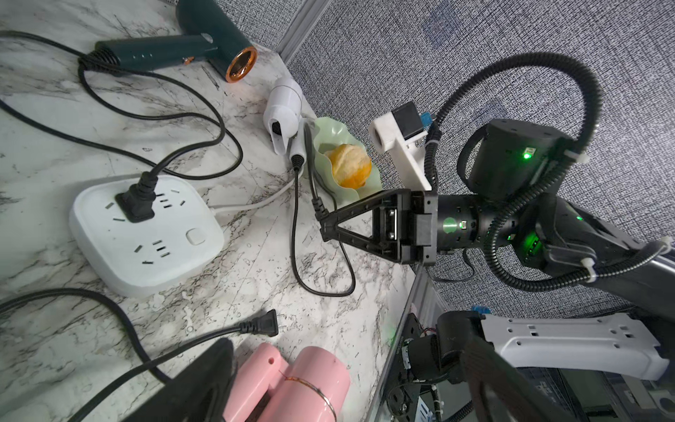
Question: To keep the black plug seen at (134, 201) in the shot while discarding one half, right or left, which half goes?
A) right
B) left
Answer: A

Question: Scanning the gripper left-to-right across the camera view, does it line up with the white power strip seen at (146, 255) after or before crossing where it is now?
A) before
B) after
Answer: A

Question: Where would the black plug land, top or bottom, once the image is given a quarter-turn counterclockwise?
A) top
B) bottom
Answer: B

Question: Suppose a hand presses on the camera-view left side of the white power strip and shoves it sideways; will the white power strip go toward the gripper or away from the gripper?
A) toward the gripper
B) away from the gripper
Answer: A

